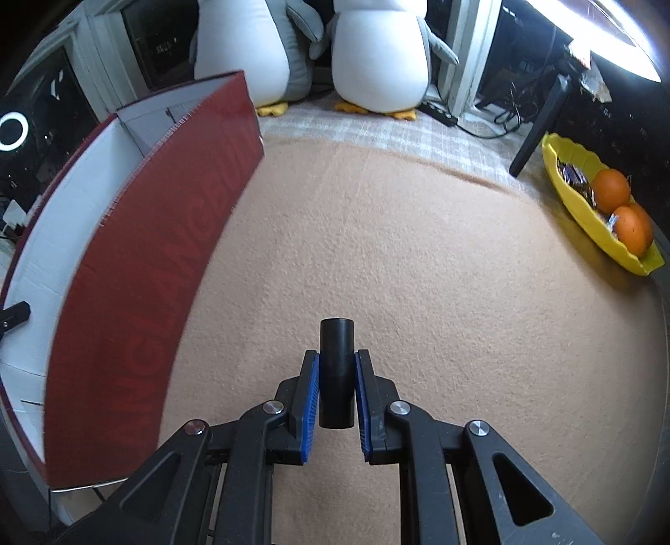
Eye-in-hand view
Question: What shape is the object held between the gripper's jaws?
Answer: It is a cylinder.

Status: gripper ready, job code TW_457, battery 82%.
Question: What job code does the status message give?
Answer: The job code is TW_457.

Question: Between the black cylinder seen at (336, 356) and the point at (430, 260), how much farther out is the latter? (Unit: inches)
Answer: 2.9 in.

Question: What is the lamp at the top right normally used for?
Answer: It is normally used to light up an area.

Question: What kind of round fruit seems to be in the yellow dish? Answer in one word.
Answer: Oranges

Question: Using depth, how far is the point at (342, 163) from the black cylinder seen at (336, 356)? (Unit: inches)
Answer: 7.6 in.

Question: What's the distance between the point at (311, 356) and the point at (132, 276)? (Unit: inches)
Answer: 4.2 in.

